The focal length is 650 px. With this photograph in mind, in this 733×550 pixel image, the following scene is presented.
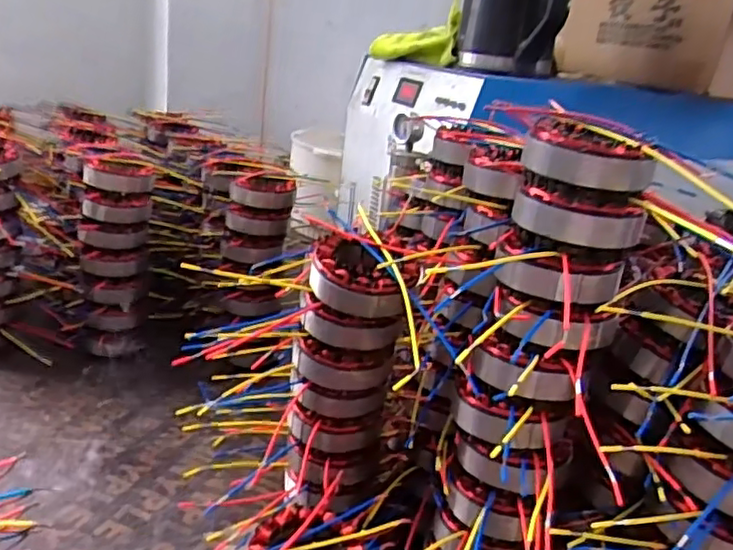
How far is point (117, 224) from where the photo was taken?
0.843 m

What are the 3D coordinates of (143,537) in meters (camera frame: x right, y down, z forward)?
(-0.205, 0.241, 0.597)

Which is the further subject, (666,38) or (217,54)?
(217,54)

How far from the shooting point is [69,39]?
1790 millimetres

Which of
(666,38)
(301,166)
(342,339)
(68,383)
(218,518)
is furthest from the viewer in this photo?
(301,166)

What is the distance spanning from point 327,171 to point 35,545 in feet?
3.016

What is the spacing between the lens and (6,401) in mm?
773

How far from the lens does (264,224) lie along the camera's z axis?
84.9cm

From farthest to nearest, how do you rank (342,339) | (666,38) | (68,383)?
(666,38)
(68,383)
(342,339)

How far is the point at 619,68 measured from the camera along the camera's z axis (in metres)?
1.042

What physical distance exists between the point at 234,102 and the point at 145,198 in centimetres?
83.2

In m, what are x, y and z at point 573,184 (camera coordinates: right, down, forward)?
(0.138, -0.060, 0.433)

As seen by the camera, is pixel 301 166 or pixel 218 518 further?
pixel 301 166

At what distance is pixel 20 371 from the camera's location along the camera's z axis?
835mm

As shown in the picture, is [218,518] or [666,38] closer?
[218,518]

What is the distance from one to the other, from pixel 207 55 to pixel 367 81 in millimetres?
594

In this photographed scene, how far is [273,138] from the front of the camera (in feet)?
5.304

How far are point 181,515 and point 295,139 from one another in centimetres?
93.8

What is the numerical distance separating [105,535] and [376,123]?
2.423 feet

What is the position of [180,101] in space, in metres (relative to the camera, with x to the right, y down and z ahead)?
(-0.455, -0.425, 1.591)

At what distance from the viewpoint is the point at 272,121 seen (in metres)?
1.608

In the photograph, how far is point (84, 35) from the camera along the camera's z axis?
179.4cm

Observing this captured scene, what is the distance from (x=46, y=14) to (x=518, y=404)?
180.0 centimetres
